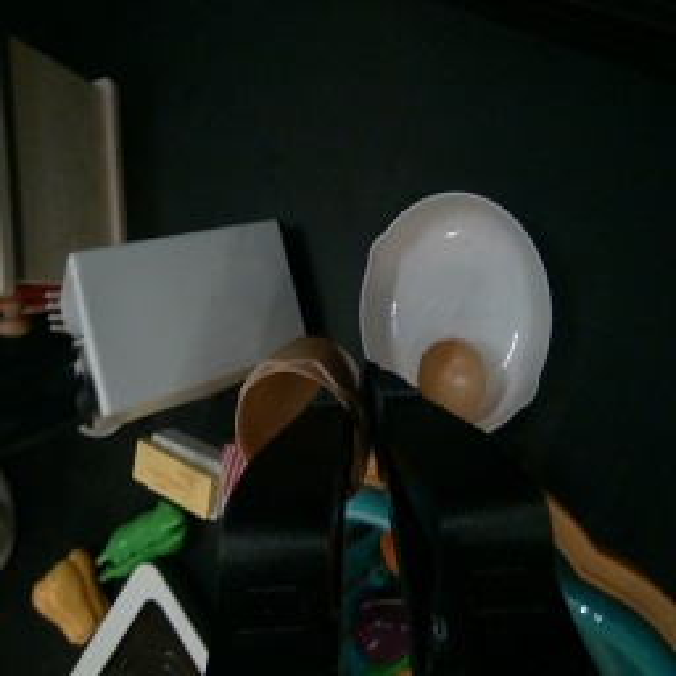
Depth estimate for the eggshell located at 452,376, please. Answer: about 23.8 cm
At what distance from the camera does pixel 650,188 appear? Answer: about 22.3 cm
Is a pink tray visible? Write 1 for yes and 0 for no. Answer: 0
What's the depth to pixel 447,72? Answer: about 25.7 cm
